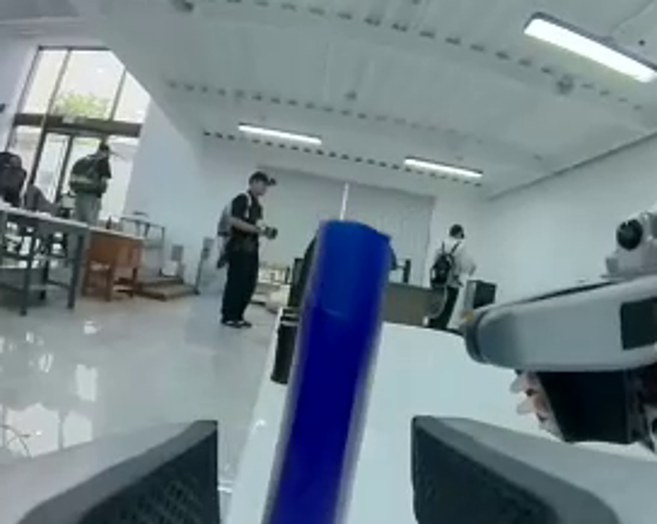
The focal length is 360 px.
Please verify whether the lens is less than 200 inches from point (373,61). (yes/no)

yes

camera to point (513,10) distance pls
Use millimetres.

2198 millimetres

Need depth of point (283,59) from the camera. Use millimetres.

3451 millimetres

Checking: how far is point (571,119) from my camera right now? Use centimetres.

347.5 centimetres

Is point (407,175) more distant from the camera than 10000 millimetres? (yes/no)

no

